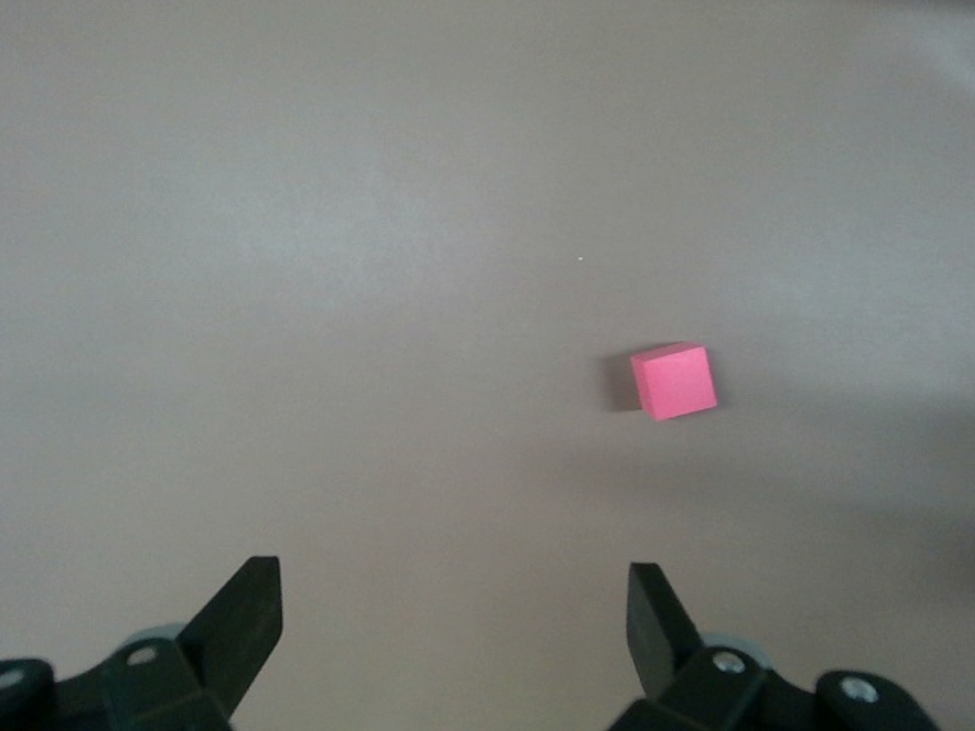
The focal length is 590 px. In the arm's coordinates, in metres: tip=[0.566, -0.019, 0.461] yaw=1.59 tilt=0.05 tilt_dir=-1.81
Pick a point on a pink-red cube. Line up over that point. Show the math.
Pink-red cube: at (675, 384)
Spot straight below the gripper: (503, 397)
Offset right in the picture: about 0.165 m
Offset up in the picture: about 0.017 m
Picture right, in the arm's axes = (cos(yaw), sin(yaw)) = (cos(1.59), sin(1.59)) = (-0.019, 1.000)
Picture up, in the arm's axes = (-sin(yaw), cos(yaw)) = (-1.000, -0.019)
Move = offset right * picture right + offset up * picture up = 0.165 * (-0.019, 1.000) + 0.017 * (-1.000, -0.019) = (-0.020, 0.165) m
New position = tip + move = (0.566, -0.019) + (-0.020, 0.165) = (0.546, 0.146) m
Length of the move = sqrt((-0.020)^2 + 0.165^2) = 0.166 m
Lined up to begin with (within 0.02 m)? 0.166 >= 0.02, so no
